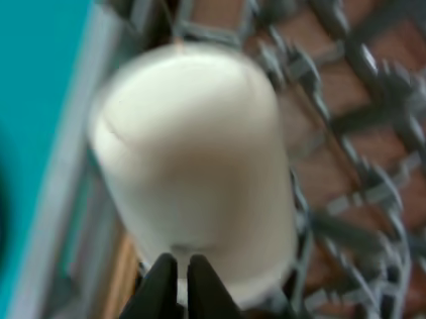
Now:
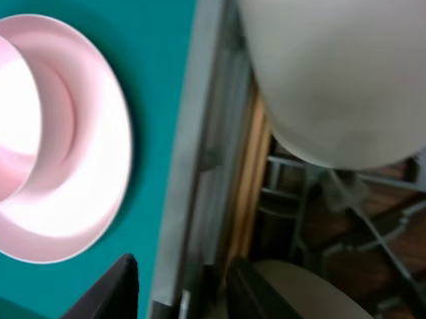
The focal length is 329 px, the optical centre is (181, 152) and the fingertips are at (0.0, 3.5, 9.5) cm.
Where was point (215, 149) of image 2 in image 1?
[74, 277]
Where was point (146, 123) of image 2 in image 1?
[14, 214]
